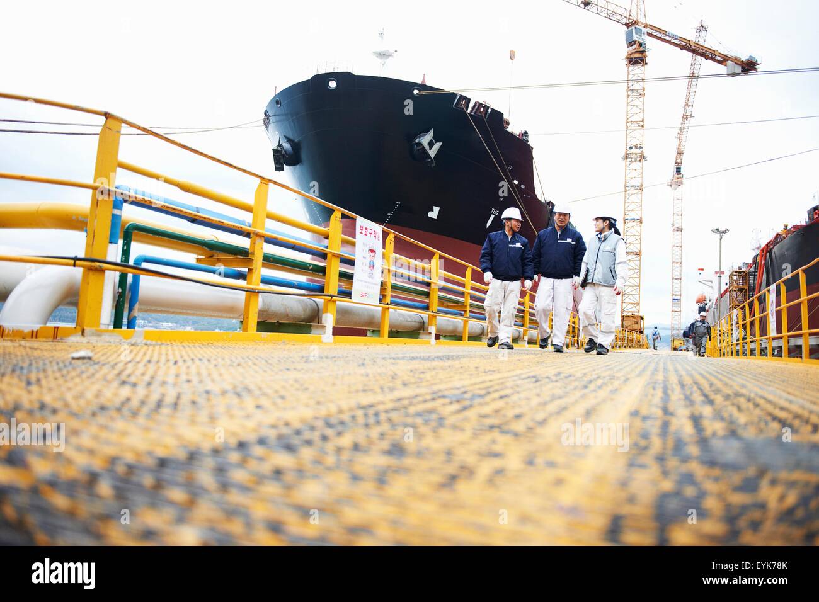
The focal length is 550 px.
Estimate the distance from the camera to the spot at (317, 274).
6.30 metres.
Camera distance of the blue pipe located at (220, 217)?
4.85 metres.
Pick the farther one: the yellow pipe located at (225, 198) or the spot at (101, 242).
The yellow pipe located at (225, 198).
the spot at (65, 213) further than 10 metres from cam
Nope.
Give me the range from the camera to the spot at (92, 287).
3.86 metres.
